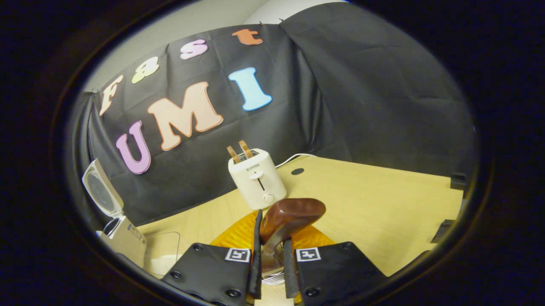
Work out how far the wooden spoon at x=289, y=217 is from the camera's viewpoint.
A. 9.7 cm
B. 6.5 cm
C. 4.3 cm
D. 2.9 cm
B.
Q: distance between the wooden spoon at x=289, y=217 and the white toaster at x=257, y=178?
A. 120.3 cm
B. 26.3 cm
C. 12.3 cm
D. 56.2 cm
B.
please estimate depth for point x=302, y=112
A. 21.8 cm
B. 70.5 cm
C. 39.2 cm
B.
